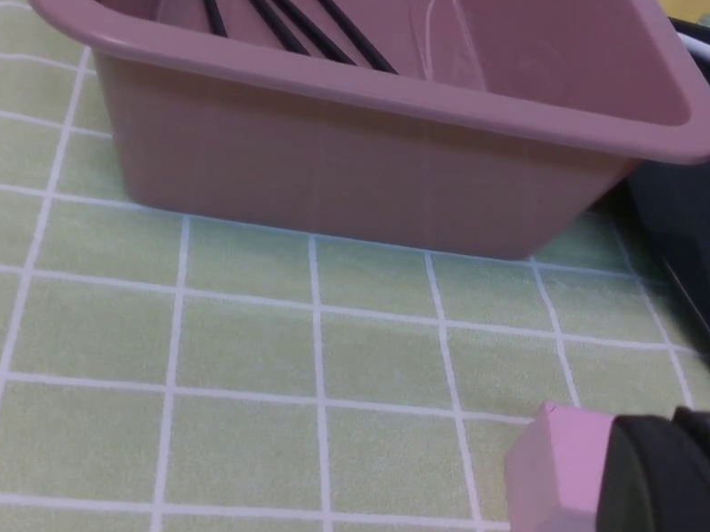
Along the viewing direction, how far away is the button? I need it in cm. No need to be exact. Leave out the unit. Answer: Can't see any button
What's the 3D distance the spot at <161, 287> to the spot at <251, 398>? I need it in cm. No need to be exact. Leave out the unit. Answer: 5
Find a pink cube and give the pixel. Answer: <556, 484>
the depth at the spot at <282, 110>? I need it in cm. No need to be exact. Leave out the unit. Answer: 25
